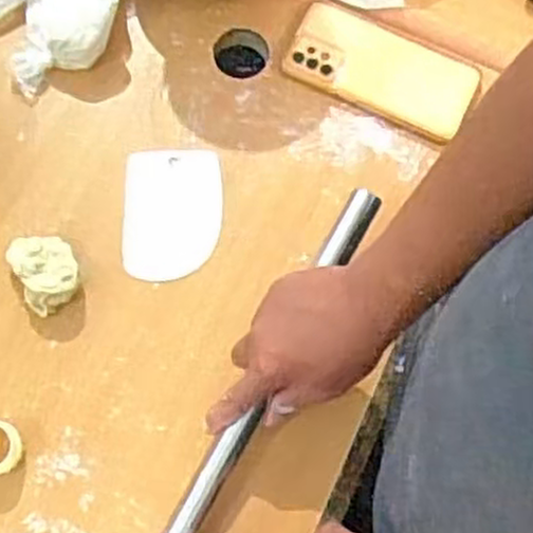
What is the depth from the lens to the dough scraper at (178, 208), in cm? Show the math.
Opposite edges: (173, 149), (173, 280)
Actual span parallel to the image plane ≈ 11.0 cm
Apparent span = 280 − 149 = 131 px
Focal length ≈ 830 px
Distance from the camera = focal length × actual span ÷ apparent span = 830 × 11.0 ÷ 131 = 69.7 cm
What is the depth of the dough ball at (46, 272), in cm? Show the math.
Opposite edges: (21, 236), (54, 313)
Actual span parallel to the image plane ≈ 6.7 cm
Apparent span = √((54 − 21)² + (313 − 236)²) = 84 px
Distance from the camera = focal length × actual span ÷ apparent span = 830 × 6.7 ÷ 84 = 66.2 cm
